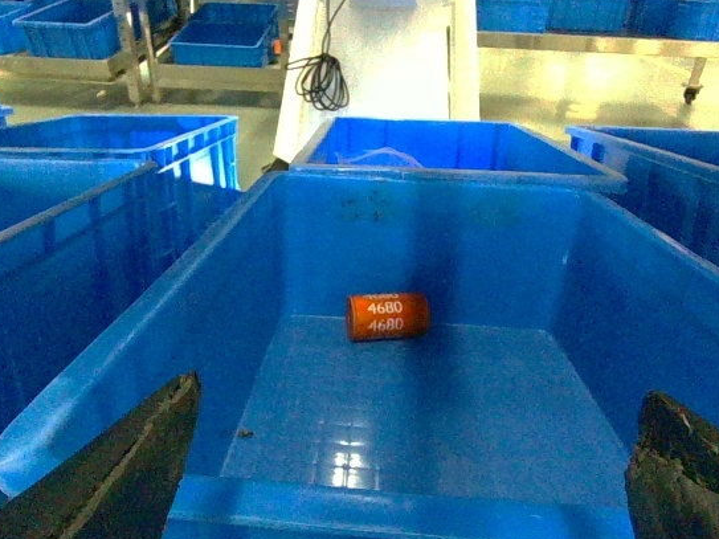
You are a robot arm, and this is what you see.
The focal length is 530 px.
Along the camera's viewing axis, the orange cap seen at (x=387, y=315) is 526 mm out.
Measured from the camera, the point at (x=56, y=484) is 68 mm away.
Relative to the camera, the point at (x=706, y=514) sits at a depth of 76 mm.
The vector from the orange cap seen at (x=387, y=315) to the point at (x=706, y=514) has a length of 451 mm.
Relative to the camera, the point at (x=385, y=9) sits at a depth of 1223 mm.
Measured from the camera, the point at (x=315, y=499) sits behind the point at (x=121, y=460) by 68 mm.
Between the point at (x=424, y=525) and the point at (x=179, y=352), the one that comes first in depth is the point at (x=424, y=525).
